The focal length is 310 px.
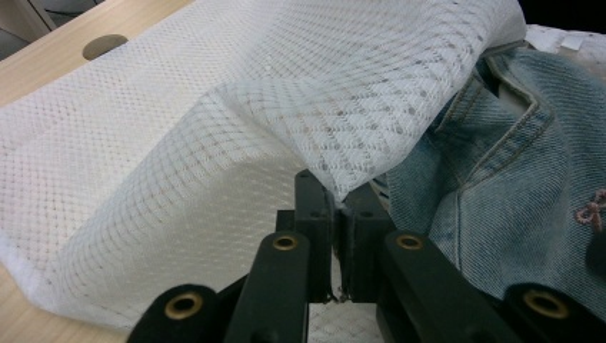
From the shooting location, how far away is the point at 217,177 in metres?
0.108

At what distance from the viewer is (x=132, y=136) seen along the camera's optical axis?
26.6 cm

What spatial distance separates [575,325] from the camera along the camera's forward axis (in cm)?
5.1

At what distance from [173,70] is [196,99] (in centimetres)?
5.4

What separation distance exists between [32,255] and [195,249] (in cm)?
15.6

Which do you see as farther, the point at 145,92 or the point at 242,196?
the point at 145,92

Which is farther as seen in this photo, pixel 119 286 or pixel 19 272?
pixel 19 272

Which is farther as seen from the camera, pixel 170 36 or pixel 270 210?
pixel 170 36

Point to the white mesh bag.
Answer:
[213, 143]

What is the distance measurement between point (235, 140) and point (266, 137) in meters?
0.011

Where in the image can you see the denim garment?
[515, 186]

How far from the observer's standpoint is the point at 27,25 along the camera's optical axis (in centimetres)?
138.2

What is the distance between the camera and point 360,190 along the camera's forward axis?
0.088 meters

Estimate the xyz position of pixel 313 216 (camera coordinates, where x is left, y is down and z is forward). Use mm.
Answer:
(-3, 11, 75)

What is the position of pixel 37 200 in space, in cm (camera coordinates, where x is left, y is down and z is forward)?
(20.1, 2.2, 23.2)

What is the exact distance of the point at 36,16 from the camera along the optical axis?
1.308 meters

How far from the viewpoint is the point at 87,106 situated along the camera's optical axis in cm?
28.8

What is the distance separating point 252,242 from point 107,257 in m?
0.071

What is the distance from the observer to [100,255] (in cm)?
14.7
